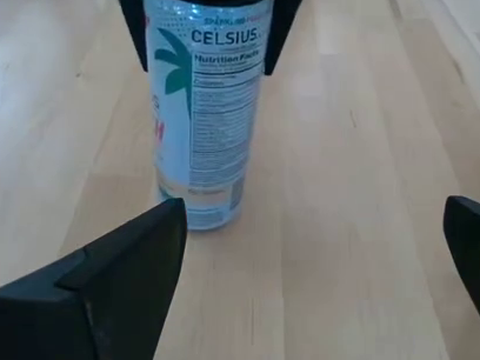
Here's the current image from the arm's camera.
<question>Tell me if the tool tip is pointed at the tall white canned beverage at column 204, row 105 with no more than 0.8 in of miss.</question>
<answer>No</answer>
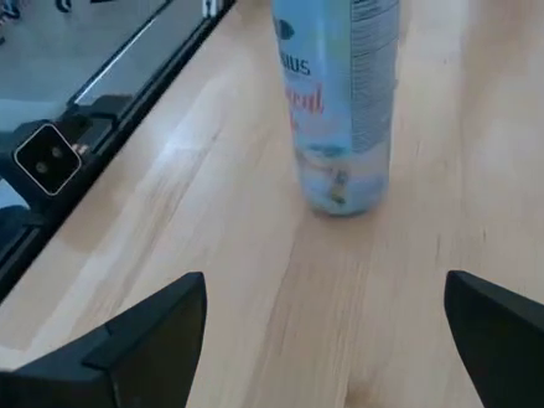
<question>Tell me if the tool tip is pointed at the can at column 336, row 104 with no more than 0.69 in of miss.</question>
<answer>No</answer>
